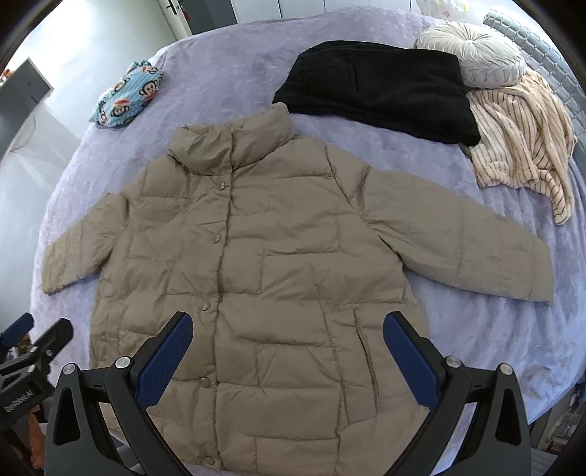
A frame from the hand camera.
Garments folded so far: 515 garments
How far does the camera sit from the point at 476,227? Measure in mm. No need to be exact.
About 284 millimetres.
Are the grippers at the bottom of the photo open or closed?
They are open.
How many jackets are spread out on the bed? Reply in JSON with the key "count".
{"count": 1}
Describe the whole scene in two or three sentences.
An olive-brown jacket lies spread out with its sleeves extended on a bed with a pale lavender cover. Around it are a folded black cloth, a striped cream cloth, a round white cushion-like item and a small blue patterned item. Two black robotic grippers with blue pads reach in from the bottom edge.
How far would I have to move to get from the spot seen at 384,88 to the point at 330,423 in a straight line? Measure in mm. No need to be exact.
About 593 millimetres.
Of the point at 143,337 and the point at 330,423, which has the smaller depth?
The point at 330,423.
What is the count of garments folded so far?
515 garments
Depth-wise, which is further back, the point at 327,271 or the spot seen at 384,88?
The spot seen at 384,88.
